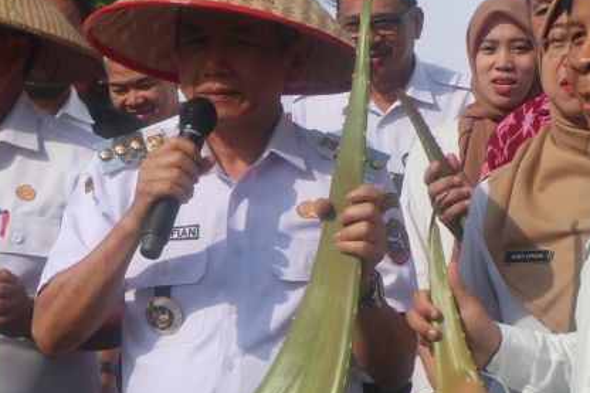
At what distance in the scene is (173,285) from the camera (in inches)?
110

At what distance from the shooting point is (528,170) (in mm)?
3188

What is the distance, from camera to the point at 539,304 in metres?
3.02

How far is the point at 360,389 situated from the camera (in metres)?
2.83

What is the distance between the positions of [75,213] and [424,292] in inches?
33.8

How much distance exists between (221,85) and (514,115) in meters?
1.02

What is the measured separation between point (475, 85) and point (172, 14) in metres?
1.18

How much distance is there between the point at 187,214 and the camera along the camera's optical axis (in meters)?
2.85

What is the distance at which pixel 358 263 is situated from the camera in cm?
232

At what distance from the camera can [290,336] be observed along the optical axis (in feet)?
7.40

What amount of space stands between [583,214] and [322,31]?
682mm

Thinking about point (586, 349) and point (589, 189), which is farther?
point (589, 189)

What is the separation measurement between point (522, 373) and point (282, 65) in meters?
0.81

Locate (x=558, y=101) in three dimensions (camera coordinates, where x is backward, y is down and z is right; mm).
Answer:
(-3152, -201, 557)

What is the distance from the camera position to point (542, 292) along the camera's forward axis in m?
3.02

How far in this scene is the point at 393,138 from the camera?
172 inches

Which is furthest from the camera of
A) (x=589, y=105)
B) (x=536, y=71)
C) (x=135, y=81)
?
(x=135, y=81)

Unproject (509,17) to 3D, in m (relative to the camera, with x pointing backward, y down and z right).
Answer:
(-3.97, -0.48, 0.57)

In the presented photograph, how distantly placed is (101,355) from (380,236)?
6.24 feet

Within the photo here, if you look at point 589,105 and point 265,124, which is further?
point 265,124

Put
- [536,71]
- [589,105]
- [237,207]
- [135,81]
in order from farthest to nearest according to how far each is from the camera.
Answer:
[135,81]
[536,71]
[237,207]
[589,105]

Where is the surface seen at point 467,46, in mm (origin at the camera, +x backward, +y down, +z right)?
(-4141, -418, 479)
